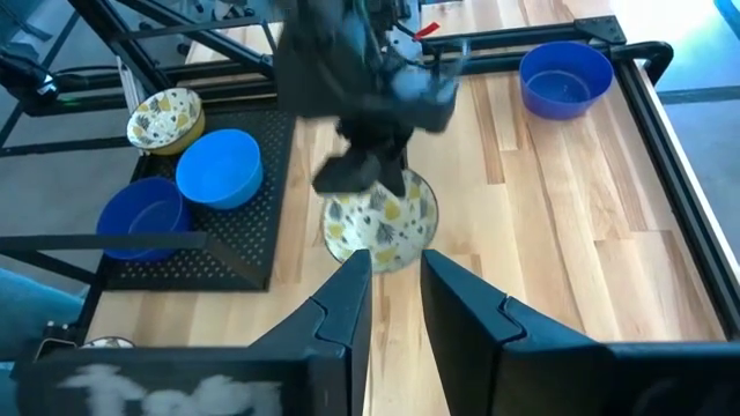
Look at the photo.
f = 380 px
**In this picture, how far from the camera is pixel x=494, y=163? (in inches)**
20.0 inches

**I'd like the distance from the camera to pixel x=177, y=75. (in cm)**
66.3 centimeters

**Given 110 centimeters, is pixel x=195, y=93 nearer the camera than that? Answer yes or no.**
yes

